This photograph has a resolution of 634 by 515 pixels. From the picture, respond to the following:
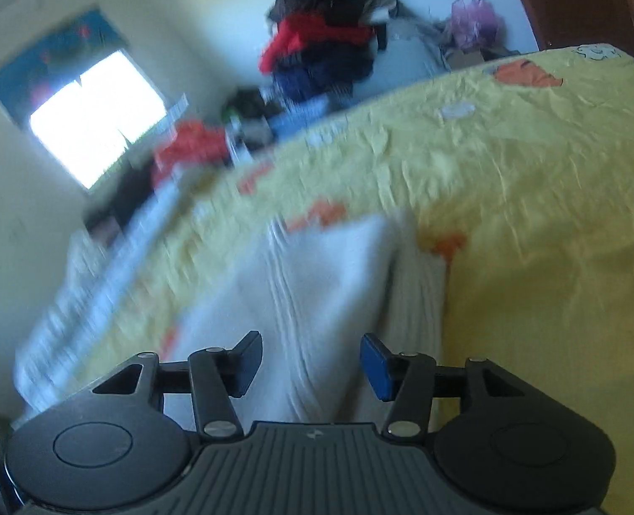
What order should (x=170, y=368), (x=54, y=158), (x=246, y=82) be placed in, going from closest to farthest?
(x=170, y=368)
(x=54, y=158)
(x=246, y=82)

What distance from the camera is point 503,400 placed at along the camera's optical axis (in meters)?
0.061

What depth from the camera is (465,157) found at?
307 mm

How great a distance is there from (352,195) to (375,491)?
0.379 m

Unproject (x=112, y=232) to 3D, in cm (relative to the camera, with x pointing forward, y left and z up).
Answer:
(104.8, 80.8, 10.3)

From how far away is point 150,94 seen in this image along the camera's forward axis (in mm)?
2177

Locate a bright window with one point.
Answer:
[95,117]

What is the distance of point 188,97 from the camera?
92.91 inches

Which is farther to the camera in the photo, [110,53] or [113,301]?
[110,53]

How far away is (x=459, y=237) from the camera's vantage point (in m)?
0.246

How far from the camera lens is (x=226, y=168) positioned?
95.0 cm

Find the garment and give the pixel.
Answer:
[317, 286]

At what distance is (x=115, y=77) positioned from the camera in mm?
1918

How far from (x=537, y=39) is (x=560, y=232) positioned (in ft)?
7.022

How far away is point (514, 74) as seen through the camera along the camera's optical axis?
14.75 inches

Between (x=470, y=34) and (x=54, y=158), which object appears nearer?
(x=470, y=34)

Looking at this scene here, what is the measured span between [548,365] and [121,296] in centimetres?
81.3

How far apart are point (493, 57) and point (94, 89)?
287.3 cm

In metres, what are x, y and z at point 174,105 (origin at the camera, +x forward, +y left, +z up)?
(2.311, 1.242, 1.338)
